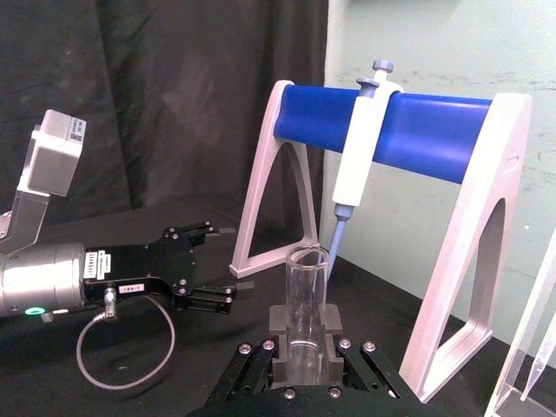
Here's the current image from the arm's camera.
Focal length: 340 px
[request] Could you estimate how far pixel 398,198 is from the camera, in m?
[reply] It's roughly 0.786 metres from the lens.
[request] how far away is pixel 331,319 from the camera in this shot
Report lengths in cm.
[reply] 15.0 centimetres, roughly.
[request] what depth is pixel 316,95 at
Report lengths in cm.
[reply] 40.3 centimetres.
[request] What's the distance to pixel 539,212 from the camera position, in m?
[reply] Around 0.583 metres.
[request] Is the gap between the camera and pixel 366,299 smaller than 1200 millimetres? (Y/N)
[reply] Y
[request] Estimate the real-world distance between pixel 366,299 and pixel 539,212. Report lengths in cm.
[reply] approx 36.5 centimetres
